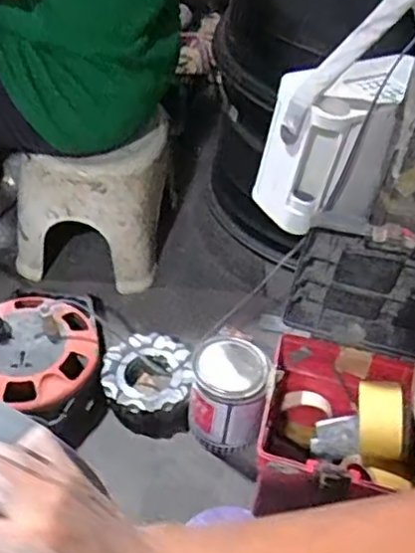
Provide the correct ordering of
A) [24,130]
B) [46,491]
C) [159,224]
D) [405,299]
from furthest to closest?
[159,224] → [24,130] → [405,299] → [46,491]

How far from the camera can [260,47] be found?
92.3cm

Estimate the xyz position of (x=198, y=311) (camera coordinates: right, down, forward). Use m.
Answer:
(-0.015, 0.059, 1.035)

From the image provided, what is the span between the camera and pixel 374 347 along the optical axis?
2.702 feet

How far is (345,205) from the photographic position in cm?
74.0

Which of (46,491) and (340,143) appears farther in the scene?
(340,143)

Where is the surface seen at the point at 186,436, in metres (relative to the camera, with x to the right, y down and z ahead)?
(-0.029, 0.222, 0.859)

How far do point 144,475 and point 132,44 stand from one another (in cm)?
55.6

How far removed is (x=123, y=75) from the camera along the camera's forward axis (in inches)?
33.07

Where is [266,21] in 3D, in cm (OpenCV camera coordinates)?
(8.3, -36.4, 93.2)

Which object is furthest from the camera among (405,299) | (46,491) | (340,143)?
(405,299)

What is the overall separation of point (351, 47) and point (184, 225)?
0.582 meters

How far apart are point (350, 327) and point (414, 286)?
113 millimetres

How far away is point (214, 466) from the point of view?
82.2 cm

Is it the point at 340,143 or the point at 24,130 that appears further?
the point at 24,130

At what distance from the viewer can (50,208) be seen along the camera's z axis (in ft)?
3.122

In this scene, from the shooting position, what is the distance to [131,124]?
0.930 metres

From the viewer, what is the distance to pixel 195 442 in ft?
2.799

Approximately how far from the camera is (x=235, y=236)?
3.755 ft

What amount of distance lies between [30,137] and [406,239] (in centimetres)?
51.2

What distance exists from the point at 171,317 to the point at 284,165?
0.394 meters

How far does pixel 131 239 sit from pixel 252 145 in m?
0.254
